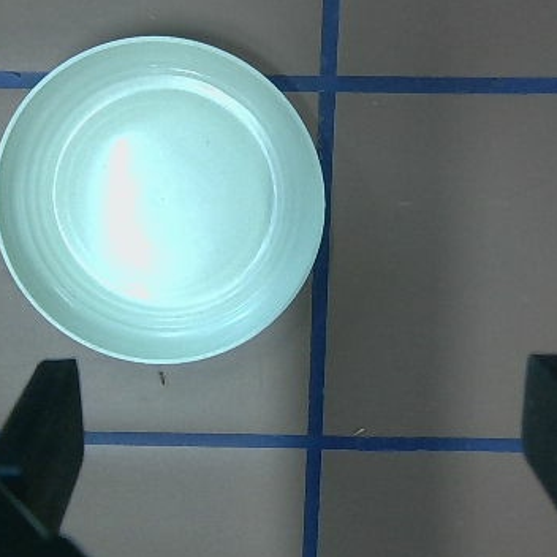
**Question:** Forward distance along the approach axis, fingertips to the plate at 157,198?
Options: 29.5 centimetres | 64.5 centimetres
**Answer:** 29.5 centimetres

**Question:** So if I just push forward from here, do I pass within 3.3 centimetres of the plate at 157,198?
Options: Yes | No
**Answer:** No

